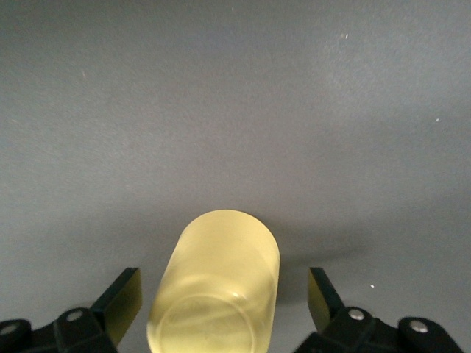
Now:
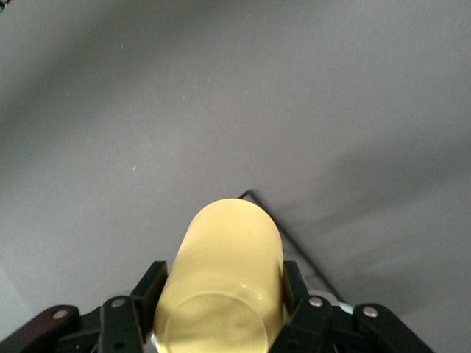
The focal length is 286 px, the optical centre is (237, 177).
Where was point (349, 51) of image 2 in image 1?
[135, 219]
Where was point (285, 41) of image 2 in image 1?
[42, 170]
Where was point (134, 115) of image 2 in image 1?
out of view
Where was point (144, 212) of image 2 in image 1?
out of view
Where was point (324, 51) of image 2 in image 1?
[97, 206]
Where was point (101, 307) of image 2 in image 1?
on the gripper
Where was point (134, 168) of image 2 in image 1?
out of view
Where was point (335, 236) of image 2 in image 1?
out of view
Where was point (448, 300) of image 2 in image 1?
out of view
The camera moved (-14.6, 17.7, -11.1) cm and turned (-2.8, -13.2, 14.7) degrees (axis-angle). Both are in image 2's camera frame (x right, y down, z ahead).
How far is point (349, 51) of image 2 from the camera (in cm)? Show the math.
Match in image 1: (135, 219)
Lens distortion: small
Corrected for the turn = (135, 219) rotated by (2.8, 13.2, -14.7) degrees = (216, 218)
Disparity in y = 218 - 51 = 167 px
Pixels from centre = 218 - 177 = 41 px
Depth = (focal length * move down - pixels from centre * move ahead) / disparity = (286 * 17.7 - 41 * (-11.1)) / 167 = (5062.2 - (-455.1)) / 167 = 5517.3 / 167 = 33.0 cm
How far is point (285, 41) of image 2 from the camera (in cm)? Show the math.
Match in image 1: (42, 170)
Lens distortion: small
Corrected for the turn = (42, 170) rotated by (2.8, 13.2, -14.7) degrees = (129, 194)
Disparity in x = 129 - 285 = -156 px
Pixels from centre = 129 - 237 = -108 px
Depth = (focal length * move right - pixels from centre * move ahead) / disparity = (286 * (-14.6) - (-108) * (-11.1)) / (-156) = (-4175.6 - 1198.8) / (-156) = -5374.4 / (-156) = 34.5 cm
